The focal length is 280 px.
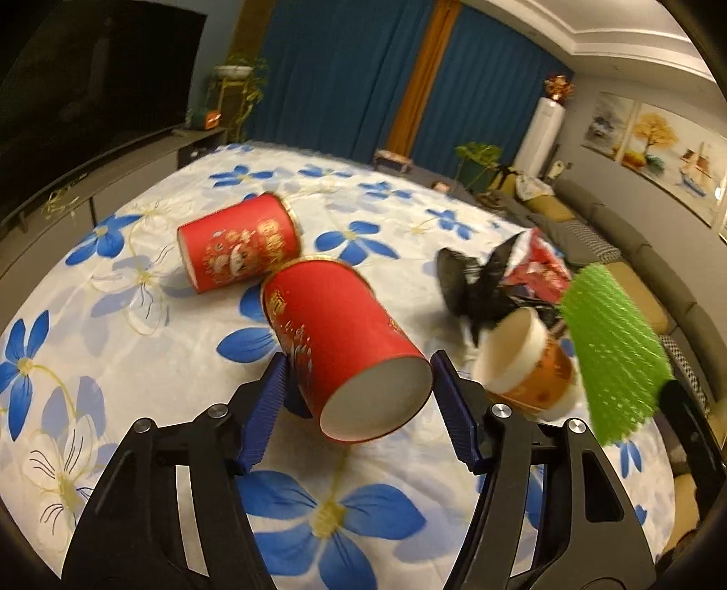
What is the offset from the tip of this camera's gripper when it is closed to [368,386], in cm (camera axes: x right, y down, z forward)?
(0.3, -0.1, -3.8)

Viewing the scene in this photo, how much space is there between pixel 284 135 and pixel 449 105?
185.7cm

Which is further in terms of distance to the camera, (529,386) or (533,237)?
(533,237)

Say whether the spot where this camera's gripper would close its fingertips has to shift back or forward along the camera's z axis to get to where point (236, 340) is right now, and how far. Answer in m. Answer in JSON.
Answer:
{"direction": "forward", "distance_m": 0.034}

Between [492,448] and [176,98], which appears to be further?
[176,98]

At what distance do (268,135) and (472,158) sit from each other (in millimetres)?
2458

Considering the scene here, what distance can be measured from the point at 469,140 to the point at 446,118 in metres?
0.380

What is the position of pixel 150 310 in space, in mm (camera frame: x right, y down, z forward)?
(-149, 15, 156)

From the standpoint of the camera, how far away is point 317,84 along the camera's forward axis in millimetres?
2321

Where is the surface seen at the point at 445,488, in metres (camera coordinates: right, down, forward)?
(0.049, 0.115, 0.124)

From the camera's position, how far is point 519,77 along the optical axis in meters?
2.063

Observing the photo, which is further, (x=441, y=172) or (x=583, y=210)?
(x=441, y=172)

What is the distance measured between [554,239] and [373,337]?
1.990 meters

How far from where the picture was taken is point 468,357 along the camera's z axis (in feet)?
0.693

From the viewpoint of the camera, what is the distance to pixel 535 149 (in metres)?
2.367

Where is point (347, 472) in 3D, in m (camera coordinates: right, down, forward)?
(-0.007, 0.096, 0.122)

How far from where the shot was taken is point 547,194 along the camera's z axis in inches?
80.96

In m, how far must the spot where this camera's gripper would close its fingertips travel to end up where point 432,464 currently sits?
0.080

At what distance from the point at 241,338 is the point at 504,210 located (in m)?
0.982

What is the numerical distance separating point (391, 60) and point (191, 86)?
6.701 ft

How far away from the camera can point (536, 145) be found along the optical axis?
2327 mm

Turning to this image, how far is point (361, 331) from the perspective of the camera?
3.94 inches

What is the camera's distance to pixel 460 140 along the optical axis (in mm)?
2675

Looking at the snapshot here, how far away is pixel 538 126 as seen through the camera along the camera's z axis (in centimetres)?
223.9

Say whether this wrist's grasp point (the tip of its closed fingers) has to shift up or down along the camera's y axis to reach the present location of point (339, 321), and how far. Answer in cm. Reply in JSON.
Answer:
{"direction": "up", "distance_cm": 2.3}

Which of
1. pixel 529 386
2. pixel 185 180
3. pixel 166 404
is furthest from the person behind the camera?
pixel 185 180

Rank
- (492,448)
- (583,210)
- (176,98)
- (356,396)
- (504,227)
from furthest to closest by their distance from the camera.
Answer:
(583,210) → (176,98) → (504,227) → (356,396) → (492,448)
